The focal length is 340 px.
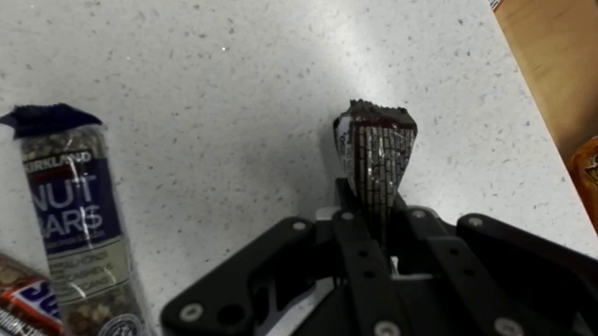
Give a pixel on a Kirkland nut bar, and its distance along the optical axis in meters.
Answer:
[84,201], 0.159 meters

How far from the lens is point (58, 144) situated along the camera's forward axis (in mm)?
158

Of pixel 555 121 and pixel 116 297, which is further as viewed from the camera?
pixel 555 121

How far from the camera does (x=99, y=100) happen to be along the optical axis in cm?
17.2

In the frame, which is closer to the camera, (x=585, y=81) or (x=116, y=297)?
(x=116, y=297)

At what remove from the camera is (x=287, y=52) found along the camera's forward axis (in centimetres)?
17.3

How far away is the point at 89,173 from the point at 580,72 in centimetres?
42.3

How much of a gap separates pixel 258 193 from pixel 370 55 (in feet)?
0.304

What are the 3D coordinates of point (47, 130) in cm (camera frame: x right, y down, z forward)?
(-11.8, -1.6, 15.8)

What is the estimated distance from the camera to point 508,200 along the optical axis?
18.9cm

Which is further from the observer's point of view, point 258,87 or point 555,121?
point 555,121

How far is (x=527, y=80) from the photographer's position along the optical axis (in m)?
0.334

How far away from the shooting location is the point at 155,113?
17.5cm

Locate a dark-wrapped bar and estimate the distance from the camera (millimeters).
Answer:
(380, 149), 139 millimeters

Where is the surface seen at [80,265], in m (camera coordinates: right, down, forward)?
(-0.102, 0.047, 0.157)

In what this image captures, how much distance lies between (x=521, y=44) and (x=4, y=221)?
42.2 cm

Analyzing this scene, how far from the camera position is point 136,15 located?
16.8 cm

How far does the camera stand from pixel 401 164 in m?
0.141

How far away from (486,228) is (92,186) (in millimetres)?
168
